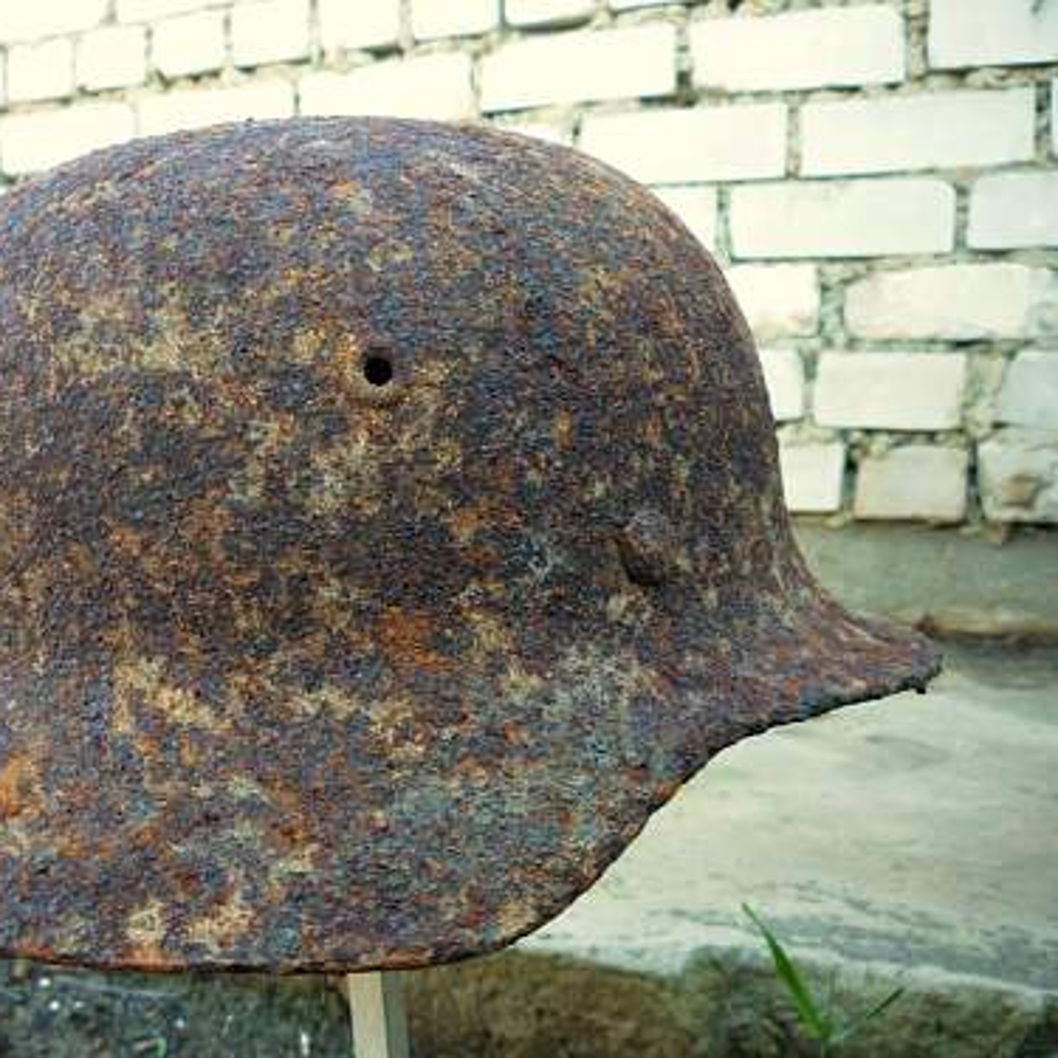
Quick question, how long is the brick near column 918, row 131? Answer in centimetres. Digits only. 24
